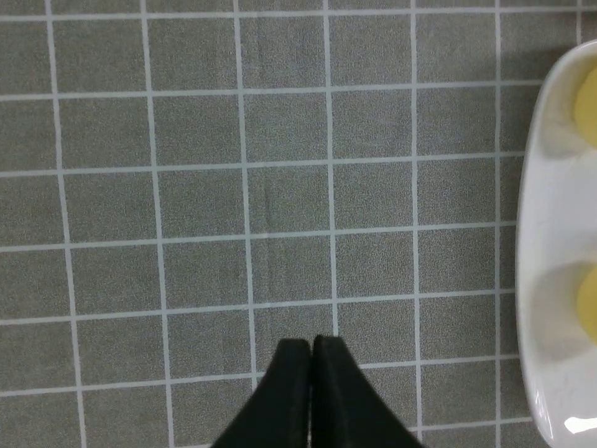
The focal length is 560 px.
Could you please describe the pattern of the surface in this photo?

Grey with a light grid of lines.

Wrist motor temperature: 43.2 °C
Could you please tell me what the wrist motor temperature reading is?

The wrist motor temperature is 43.2 °C.

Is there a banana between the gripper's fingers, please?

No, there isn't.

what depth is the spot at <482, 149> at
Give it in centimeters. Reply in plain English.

The distance from the camera to the spot at <482, 149> is 32.4 centimetres.

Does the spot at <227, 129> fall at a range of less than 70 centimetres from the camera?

yep

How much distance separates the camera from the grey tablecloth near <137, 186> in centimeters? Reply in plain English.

In camera coordinates, the grey tablecloth near <137, 186> has a depth of 30.5 centimetres.

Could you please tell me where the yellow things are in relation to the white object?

The yellow things are on the white object.

